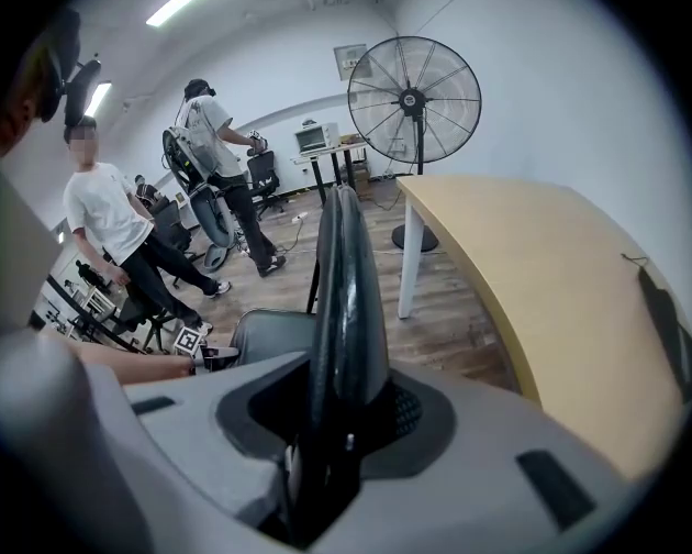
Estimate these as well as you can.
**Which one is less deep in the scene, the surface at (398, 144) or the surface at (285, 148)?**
The surface at (398, 144).

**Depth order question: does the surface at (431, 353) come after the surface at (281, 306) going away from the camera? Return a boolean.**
False

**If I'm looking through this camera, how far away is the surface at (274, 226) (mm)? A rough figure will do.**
2142 mm.

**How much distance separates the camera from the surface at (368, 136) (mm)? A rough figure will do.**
919 mm.

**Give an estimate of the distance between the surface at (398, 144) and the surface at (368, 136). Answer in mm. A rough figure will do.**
204 mm.

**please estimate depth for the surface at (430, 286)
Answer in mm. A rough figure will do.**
1080 mm.

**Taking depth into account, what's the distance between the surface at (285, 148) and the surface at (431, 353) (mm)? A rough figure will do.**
3399 mm.

